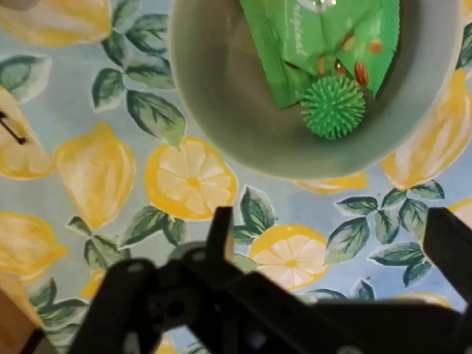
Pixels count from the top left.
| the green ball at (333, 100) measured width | 4 centimetres |
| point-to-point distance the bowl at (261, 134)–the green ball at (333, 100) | 5 centimetres |
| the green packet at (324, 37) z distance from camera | 20 centimetres |
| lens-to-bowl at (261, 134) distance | 23 centimetres |
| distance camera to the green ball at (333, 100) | 21 centimetres |
